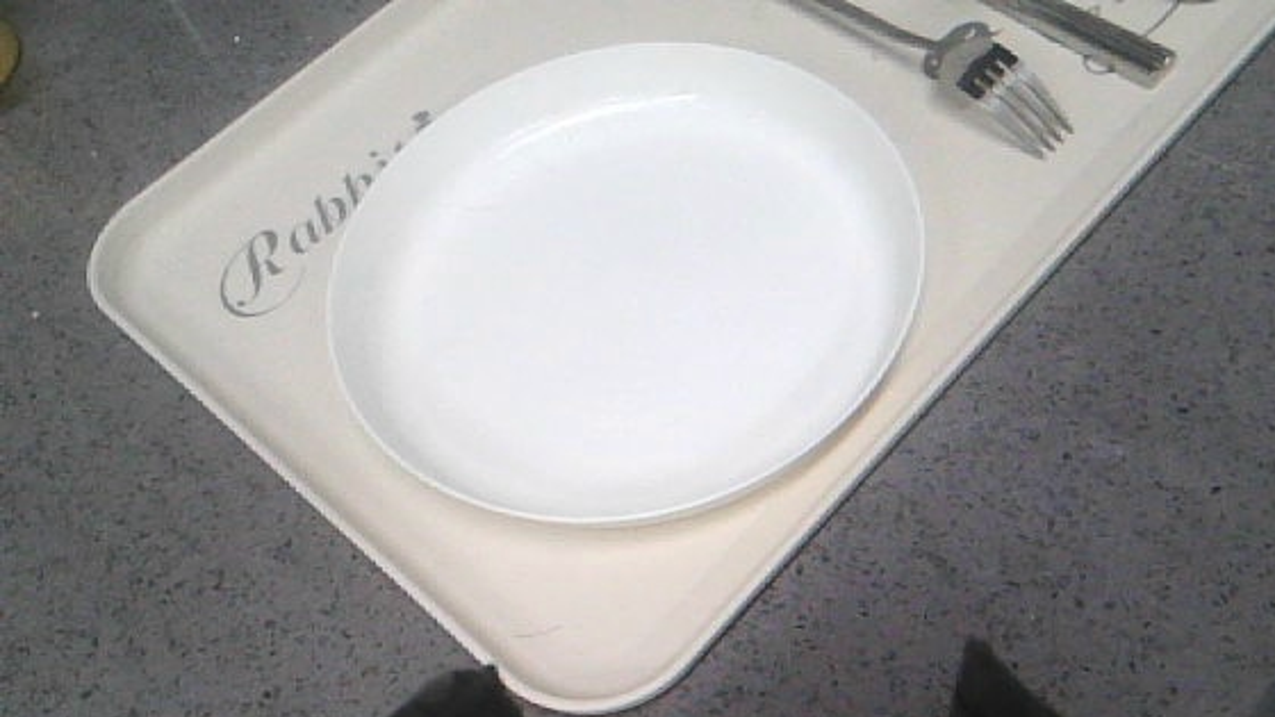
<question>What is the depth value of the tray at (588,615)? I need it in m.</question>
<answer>0.308</answer>
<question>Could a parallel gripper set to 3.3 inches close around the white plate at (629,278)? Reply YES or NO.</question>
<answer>NO</answer>
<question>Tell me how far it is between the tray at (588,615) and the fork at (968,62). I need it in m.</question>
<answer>0.226</answer>
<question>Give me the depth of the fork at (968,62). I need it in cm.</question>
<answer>37.8</answer>
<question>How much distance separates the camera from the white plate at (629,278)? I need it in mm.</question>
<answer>361</answer>
